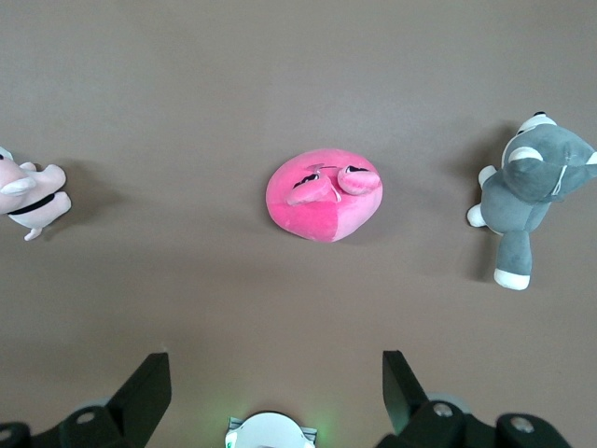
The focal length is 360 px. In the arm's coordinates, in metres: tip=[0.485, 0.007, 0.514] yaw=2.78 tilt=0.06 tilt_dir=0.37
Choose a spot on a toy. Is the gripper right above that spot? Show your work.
Toy: at (322, 195)
Spot straight below the gripper: (303, 224)
Error right in the image: about 0.028 m
Error up in the image: about 0.048 m
Image right, in the arm's axes = (cos(yaw), sin(yaw)) = (cos(2.78), sin(2.78)) = (-0.935, 0.354)
Image up, in the arm's axes = (-sin(yaw), cos(yaw)) = (-0.354, -0.935)
Move = error right * image right + error up * image up = 0.028 * (-0.935, 0.354) + 0.048 * (-0.354, -0.935) = (-0.043, -0.035) m
Target = tip + move = (0.485, 0.007) + (-0.043, -0.035) = (0.442, -0.028) m
Length of the move = sqrt((-0.043)^2 + (-0.035)^2) = 0.055 m
Lined up (within 0.02 m)? 0.055 >= 0.02, so no
